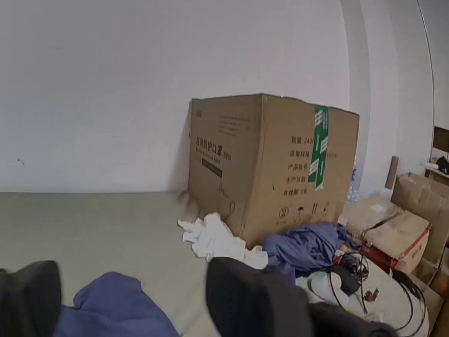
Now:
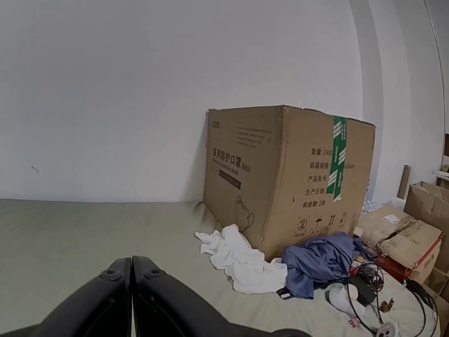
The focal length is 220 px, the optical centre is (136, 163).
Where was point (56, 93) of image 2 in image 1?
[40, 85]
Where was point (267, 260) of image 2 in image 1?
[248, 247]
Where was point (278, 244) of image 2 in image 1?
[259, 232]
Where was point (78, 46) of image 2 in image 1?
[61, 38]
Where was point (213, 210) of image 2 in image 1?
[197, 198]
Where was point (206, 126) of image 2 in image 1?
[189, 115]
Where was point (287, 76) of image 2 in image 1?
[272, 66]
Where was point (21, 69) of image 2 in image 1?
[6, 62]
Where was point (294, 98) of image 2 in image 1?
[279, 88]
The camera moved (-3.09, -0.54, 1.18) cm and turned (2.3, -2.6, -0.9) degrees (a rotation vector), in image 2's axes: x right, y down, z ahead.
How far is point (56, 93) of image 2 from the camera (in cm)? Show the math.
Same point in image 1: (40, 85)
Lens distortion: too large to triangulate
Estimated depth ~ 106.0 cm
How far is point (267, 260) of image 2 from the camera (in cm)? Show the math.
Same point in image 1: (248, 247)
Lens distortion: too large to triangulate
Estimated depth ~ 58.3 cm
